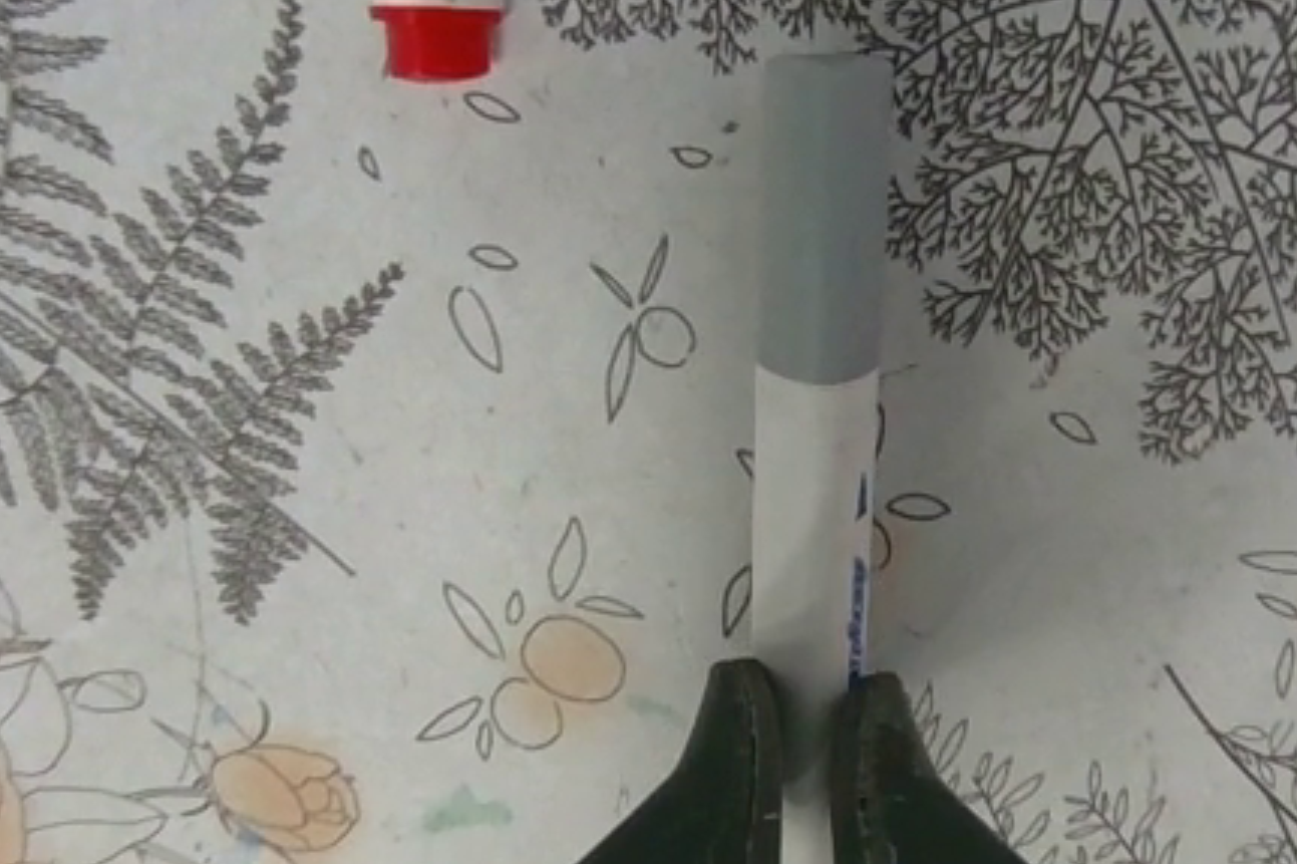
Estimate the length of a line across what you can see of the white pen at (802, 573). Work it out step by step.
Physical size: about 1.2 cm
Opposite edges: (753, 572), (864, 576)
Apparent size = sqrt((864 - 753)^2 + (576 - 572)^2) = 111 px
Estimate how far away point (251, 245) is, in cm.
14.1
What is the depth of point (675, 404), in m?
0.15
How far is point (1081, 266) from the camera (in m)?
0.14
